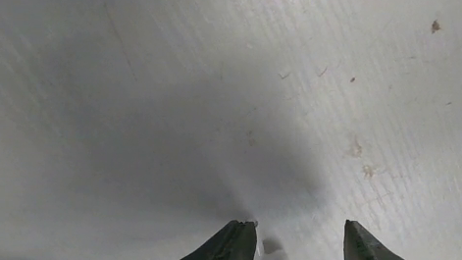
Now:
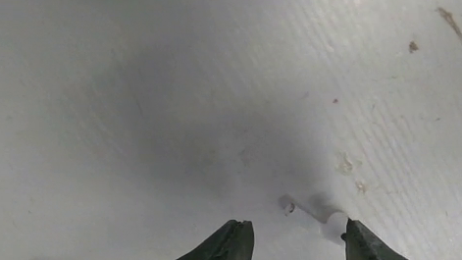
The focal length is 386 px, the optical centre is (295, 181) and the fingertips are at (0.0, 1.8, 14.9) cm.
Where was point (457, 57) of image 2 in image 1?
out of view
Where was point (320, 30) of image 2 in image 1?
[345, 1]
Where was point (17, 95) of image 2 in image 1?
out of view
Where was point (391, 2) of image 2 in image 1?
out of view
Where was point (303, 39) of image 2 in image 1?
[326, 9]
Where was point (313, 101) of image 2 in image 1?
[329, 79]
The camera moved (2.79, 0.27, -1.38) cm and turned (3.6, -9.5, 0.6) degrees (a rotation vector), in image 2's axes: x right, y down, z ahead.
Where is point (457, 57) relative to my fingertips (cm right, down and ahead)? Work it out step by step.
In image 1: out of view, so can't triangulate
Estimated depth: about 14.9 cm
Right of the camera = (x - centre x) * depth / focal length = (457 - 295) * 14.9 / 386 = 6.3 cm
Down from the camera = (y - centre y) * depth / focal length = (57 - 181) * 14.9 / 386 = -4.8 cm
Offset = (right, down, depth) - fingertips = (6.3, -4.8, 14.9) - (0.0, 1.8, 14.9) = (6.3, -6.6, 0.0) cm
Between the fingers? no
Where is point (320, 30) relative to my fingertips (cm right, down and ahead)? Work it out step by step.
In image 1: (345, 1)
Lens distortion: small
With the camera's turn undone = (345, 1) rotated by (-3.6, 9.5, -0.6) degrees = (408, 23)
Parallax in x = 408 - 320 = 88 px
Pixels from centre = 408 - 295 = 113 px
Depth = (focal length * move right - pixels from centre * move ahead) / parallax = (386 * 2.79 - 113 * (-1.38)) / 88 = (1076.94 - (-155.94)) / 88 = 1232.88 / 88 = 14.0 cm
Right of the camera = (x - centre x) * depth / focal length = (320 - 295) * 14.0 / 386 = 0.9 cm
Down from the camera = (y - centre y) * depth / focal length = (30 - 181) * 14.0 / 386 = -5.5 cm
Offset = (right, down, depth) - fingertips = (0.9, -5.5, 14.0) - (0.0, 1.8, 14.9) = (0.9, -7.3, -0.9) cm
Between the fingers? no
